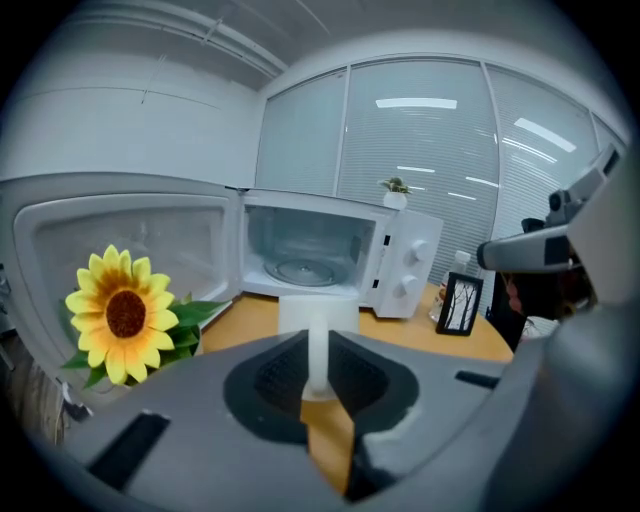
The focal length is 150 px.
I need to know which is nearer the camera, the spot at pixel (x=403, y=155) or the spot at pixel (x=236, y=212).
Of the spot at pixel (x=403, y=155) and the spot at pixel (x=236, y=212), nearest the camera position is the spot at pixel (x=236, y=212).
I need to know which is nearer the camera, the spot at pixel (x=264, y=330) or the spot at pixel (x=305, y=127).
Of the spot at pixel (x=264, y=330) and the spot at pixel (x=305, y=127), nearest the camera position is the spot at pixel (x=264, y=330).
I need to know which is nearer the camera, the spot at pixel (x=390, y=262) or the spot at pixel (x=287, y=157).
Of the spot at pixel (x=390, y=262) and the spot at pixel (x=287, y=157), nearest the camera position is the spot at pixel (x=390, y=262).
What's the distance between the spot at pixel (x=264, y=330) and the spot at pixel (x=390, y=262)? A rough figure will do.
The spot at pixel (x=264, y=330) and the spot at pixel (x=390, y=262) sit about 29 cm from each other.
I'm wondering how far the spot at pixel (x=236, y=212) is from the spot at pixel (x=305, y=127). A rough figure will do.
The direct distance between the spot at pixel (x=305, y=127) and the spot at pixel (x=236, y=212) works out to 145 cm.
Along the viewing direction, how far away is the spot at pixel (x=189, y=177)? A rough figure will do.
The camera is separated from the spot at pixel (x=189, y=177) by 116 cm.
